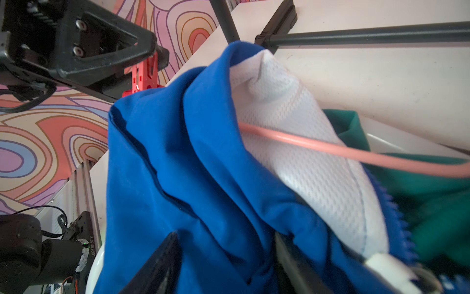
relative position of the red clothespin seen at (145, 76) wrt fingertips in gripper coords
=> 7.8 cm left, 7.4 cm up and 10.2 cm forward.
